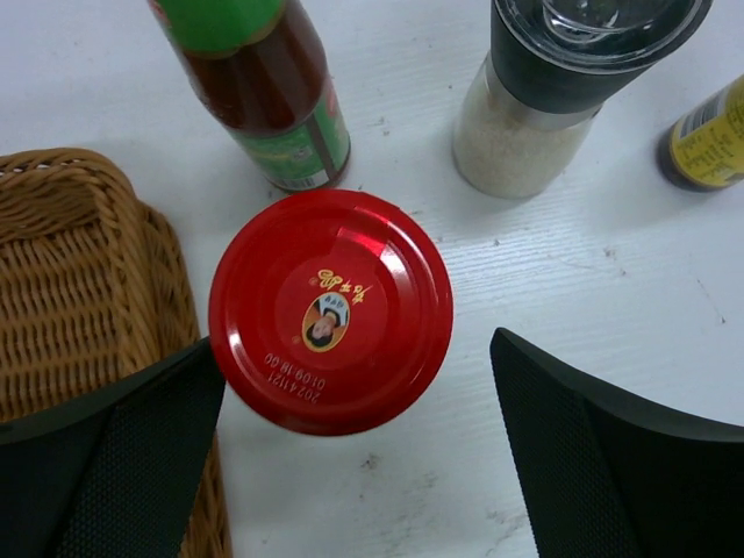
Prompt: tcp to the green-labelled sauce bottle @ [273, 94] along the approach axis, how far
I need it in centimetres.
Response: 7.3

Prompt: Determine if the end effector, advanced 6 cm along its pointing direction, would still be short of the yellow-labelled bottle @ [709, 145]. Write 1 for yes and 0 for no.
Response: 1

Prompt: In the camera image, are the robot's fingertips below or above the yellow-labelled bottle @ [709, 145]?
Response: below

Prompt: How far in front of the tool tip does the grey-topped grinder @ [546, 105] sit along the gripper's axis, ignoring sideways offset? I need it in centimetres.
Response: 6.7

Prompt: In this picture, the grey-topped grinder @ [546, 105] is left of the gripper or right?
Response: right

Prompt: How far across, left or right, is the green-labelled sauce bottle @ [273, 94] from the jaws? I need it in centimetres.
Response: left: 3.0

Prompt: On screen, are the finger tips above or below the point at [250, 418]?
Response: above

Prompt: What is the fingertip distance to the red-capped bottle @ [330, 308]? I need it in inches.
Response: 1.3

